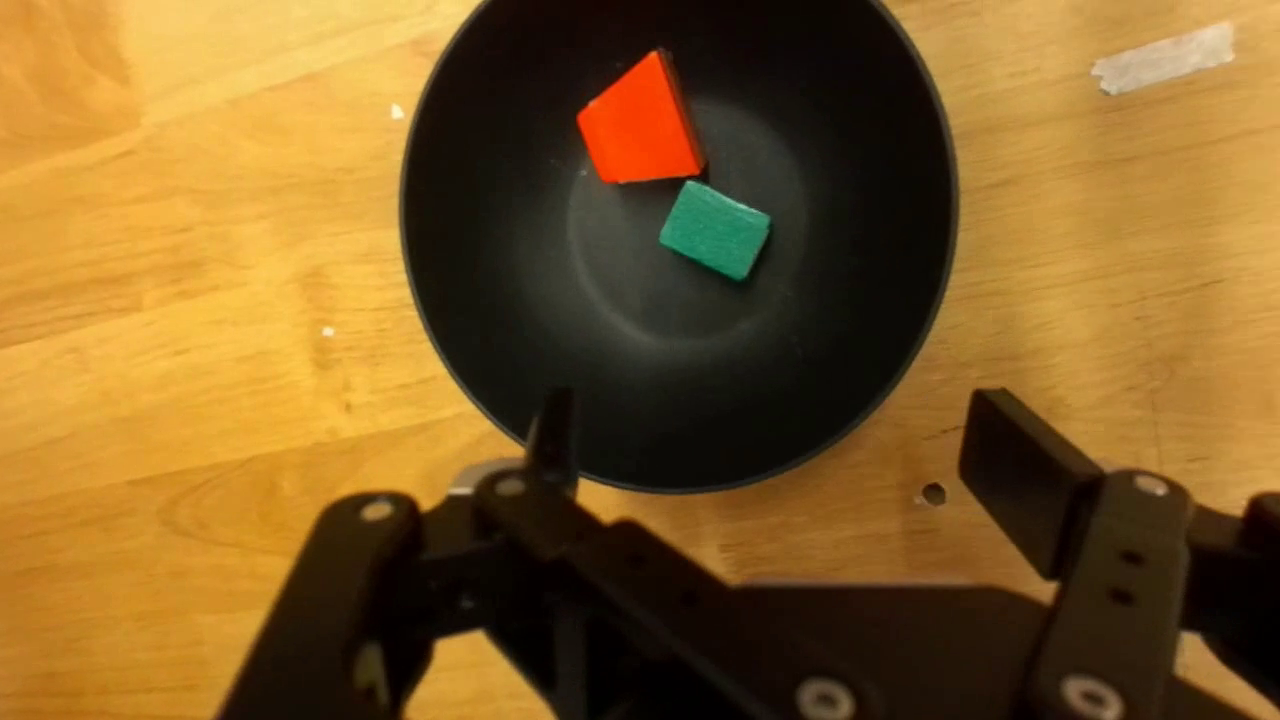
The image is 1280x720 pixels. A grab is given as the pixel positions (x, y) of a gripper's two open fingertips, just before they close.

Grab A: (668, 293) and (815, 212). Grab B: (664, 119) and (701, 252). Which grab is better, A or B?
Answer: A

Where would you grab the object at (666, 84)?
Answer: [[633, 231], [735, 139]]

